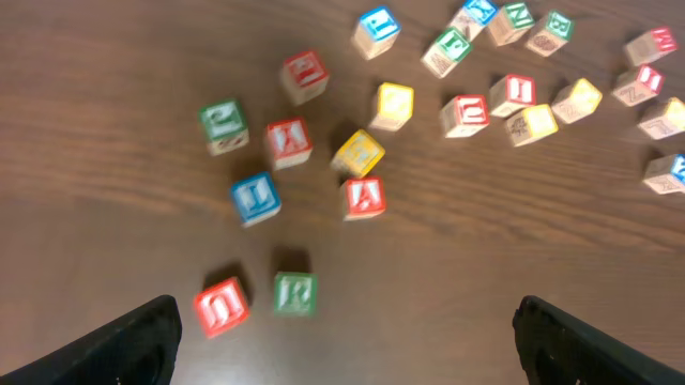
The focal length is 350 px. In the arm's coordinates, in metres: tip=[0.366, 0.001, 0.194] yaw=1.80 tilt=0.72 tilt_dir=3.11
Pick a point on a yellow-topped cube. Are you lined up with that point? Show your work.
Yellow-topped cube: at (360, 153)
Going straight down, the gripper lands at: (290, 291)
Gap right in the picture ≈ 0.052 m
Gap up in the picture ≈ 0.111 m
Picture right, in the arm's axes = (cos(yaw), sin(yaw)) = (cos(1.80), sin(1.80)) = (-0.227, 0.974)
Picture up, in the arm's axes = (-sin(yaw), cos(yaw)) = (-0.974, -0.227)
Move = gap right × picture right + gap up × picture up = 0.052 × (-0.227, 0.974) + 0.111 × (-0.974, -0.227) = (-0.120, 0.025) m
Target = tip + move = (0.366, 0.001) + (-0.120, 0.025) = (0.246, 0.026) m
Length of the move = √((-0.120)² + 0.025²) = 0.123 m
Lined up (within 0.02 m)? 0.123 ≥ 0.02, so no
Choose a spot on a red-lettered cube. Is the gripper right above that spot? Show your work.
Red-lettered cube: at (222, 309)
Going straight down, the gripper lands at: (290, 291)
Gap right in the picture ≈ -0.048 m
Gap up in the picture ≈ -0.013 m
Picture right, in the arm's axes = (cos(yaw), sin(yaw)) = (cos(1.80), sin(1.80)) = (-0.227, 0.974)
Picture up, in the arm's axes = (-sin(yaw), cos(yaw)) = (-0.974, -0.227)
Move = gap right × picture right + gap up × picture up = -0.048 × (-0.227, 0.974) + (-0.013) × (-0.974, -0.227) = (0.024, -0.044) m
Target = tip + move = (0.366, 0.001) + (0.024, -0.044) = (0.390, -0.043) m
Length of the move = √(0.024² + (-0.044)²) = 0.050 m
Lined up (within 0.02 m)? 0.050 ≥ 0.02, so no
